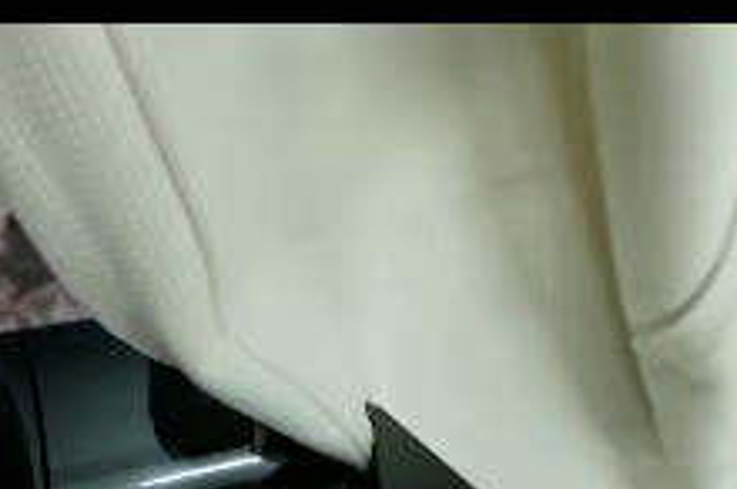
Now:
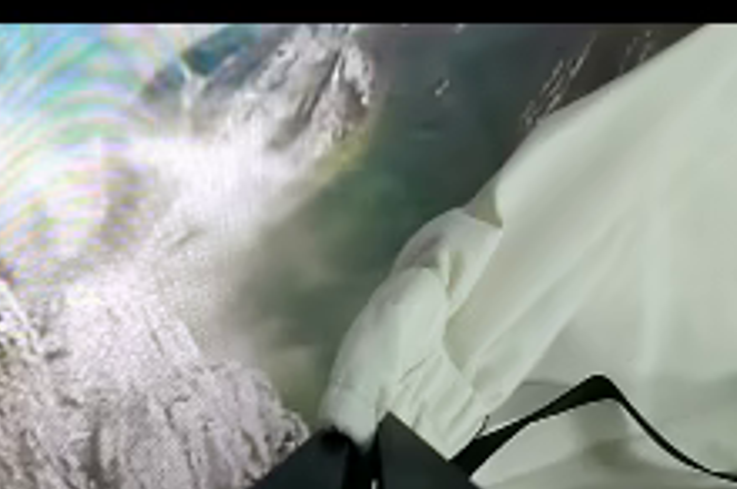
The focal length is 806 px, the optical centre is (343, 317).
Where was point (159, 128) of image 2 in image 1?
out of view
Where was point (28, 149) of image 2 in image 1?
out of view
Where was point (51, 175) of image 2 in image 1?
out of view
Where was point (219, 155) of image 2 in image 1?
out of view
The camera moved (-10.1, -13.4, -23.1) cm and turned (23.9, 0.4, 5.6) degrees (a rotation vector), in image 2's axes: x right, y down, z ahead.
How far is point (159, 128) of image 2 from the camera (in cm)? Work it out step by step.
Match in image 1: out of view, so can't triangulate
Depth ≈ 22.6 cm
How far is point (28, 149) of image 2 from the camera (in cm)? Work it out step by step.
Match in image 1: out of view, so can't triangulate
Depth ≈ 21.4 cm
